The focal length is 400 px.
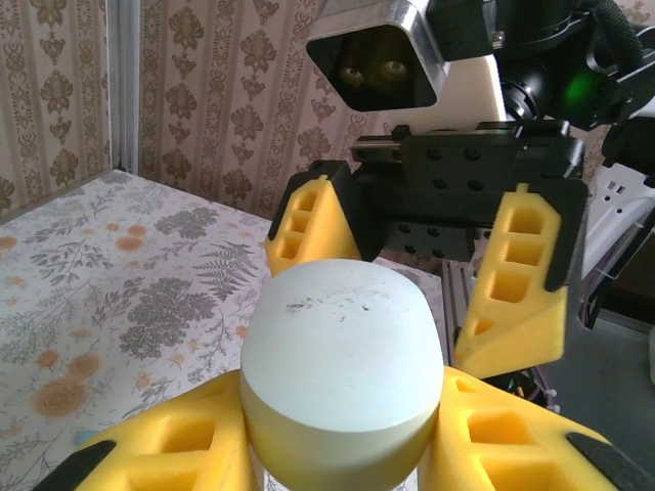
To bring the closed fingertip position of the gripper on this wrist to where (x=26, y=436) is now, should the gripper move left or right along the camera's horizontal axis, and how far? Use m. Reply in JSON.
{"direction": "left", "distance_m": 0.285}

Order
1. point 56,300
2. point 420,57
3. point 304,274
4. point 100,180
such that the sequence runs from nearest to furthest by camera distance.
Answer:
point 304,274
point 420,57
point 56,300
point 100,180

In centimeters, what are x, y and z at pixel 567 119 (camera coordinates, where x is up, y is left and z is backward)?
(7.7, -14.3, -24.0)

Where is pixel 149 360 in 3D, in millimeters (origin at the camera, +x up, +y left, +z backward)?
(-135, 214, -468)

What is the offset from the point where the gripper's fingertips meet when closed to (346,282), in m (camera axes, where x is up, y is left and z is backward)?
(0.026, -0.002, 0.005)

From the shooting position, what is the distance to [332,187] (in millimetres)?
182

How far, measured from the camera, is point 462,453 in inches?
2.53

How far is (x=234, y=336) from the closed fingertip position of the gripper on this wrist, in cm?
46.8

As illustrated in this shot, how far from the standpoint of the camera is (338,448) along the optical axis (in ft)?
0.21

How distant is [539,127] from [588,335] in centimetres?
76.2

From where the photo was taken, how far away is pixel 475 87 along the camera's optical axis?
15.4 cm

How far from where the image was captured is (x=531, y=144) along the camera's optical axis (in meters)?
0.14

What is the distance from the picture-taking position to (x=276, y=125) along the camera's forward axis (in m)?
0.78

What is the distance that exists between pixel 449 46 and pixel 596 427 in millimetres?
634

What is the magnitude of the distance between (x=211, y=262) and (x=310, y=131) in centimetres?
31.8

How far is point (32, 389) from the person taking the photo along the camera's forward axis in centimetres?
40.3

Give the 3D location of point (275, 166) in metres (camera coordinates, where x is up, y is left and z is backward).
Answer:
(0.165, 0.114, -0.823)

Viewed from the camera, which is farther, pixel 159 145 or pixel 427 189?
pixel 159 145

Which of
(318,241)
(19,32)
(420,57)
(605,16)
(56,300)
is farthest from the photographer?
(19,32)

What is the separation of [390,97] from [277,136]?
26.43 inches

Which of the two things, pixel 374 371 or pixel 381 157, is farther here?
pixel 381 157

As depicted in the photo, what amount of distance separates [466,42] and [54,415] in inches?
18.54

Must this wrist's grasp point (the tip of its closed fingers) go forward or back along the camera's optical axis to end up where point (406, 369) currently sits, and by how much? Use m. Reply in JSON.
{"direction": "back", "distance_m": 0.024}

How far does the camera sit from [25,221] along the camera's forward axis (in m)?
0.61

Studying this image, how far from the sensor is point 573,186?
0.417 feet

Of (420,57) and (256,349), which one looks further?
(420,57)

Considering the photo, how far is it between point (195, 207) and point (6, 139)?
303 millimetres
